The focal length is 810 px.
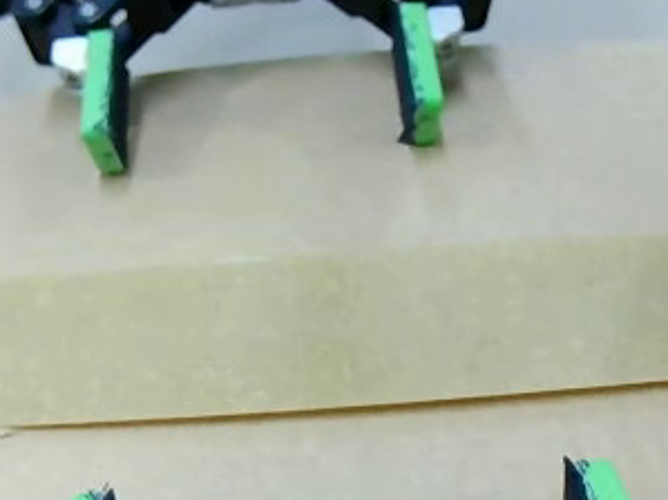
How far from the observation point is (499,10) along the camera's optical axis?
0.503 meters

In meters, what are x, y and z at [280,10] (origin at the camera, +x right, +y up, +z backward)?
(-0.034, 0.157, -0.517)

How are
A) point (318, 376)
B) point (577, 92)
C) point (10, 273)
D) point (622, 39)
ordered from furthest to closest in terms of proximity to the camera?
point (622, 39) > point (577, 92) > point (10, 273) > point (318, 376)

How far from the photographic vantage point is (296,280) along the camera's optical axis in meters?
0.201

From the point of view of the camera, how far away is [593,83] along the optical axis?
0.252 meters

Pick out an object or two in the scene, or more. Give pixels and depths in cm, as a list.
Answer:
- lid [331, 429]: 16.3 cm

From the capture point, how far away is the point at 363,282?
0.651ft

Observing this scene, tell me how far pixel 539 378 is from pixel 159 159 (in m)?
0.131

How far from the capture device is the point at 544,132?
0.236 metres

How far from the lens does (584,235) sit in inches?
8.07

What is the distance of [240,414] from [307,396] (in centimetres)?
1.5

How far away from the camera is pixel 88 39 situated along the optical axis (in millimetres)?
227

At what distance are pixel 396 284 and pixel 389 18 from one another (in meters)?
0.097

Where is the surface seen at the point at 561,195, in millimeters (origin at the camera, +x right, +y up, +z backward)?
(62, 15, -216)

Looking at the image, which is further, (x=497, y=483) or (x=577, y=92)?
(x=577, y=92)

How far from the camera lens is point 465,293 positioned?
19.4cm

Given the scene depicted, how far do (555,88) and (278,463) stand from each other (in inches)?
6.15

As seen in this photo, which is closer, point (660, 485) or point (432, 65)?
point (660, 485)
